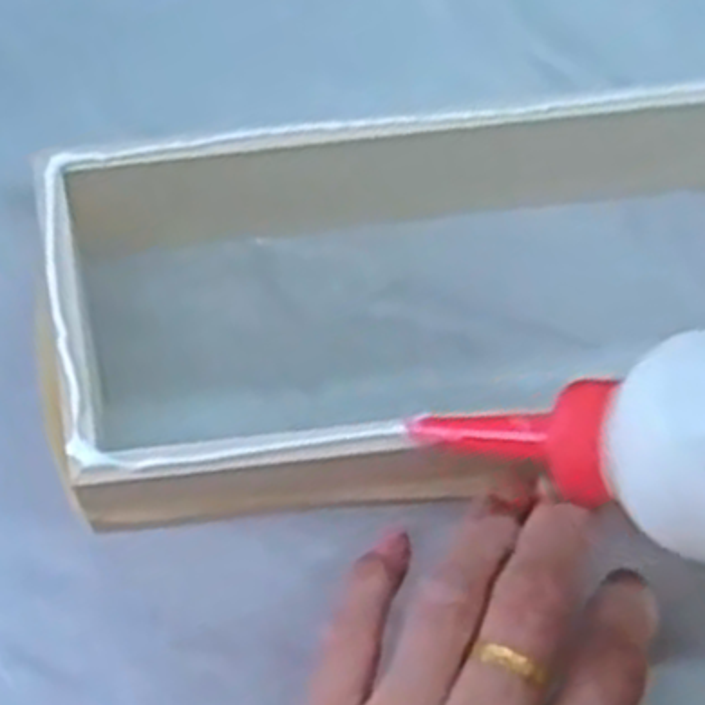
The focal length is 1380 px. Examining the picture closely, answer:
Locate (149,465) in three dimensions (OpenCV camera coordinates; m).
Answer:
(-0.053, 0.029, 0.356)

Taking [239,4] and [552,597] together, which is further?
[239,4]

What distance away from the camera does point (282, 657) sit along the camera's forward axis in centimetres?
39.2

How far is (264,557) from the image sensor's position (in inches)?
16.09

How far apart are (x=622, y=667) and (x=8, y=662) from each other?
0.172m

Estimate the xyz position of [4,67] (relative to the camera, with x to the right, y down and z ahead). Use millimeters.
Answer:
(-117, -96, 457)

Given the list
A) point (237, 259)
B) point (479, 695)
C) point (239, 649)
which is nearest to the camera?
point (479, 695)

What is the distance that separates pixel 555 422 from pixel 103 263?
0.563 feet

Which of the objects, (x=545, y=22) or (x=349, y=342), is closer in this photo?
(x=349, y=342)

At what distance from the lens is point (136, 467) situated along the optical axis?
355 mm

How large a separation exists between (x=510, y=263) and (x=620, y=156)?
51mm

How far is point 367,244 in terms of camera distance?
0.446m

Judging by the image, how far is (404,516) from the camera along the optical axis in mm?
415

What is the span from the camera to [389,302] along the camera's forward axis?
0.439 metres

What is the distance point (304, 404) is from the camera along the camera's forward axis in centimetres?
42.6

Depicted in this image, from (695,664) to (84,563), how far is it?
18.0 centimetres

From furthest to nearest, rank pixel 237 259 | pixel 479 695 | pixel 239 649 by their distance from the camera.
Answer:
pixel 237 259
pixel 239 649
pixel 479 695

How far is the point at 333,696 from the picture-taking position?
363 millimetres

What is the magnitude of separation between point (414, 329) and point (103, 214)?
0.106 metres

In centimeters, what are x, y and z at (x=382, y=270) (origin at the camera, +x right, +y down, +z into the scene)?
(0.9, -2.6, 44.3)

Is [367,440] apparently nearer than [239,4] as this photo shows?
Yes

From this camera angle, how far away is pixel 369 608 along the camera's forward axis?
373 millimetres

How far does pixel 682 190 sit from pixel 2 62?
9.01 inches
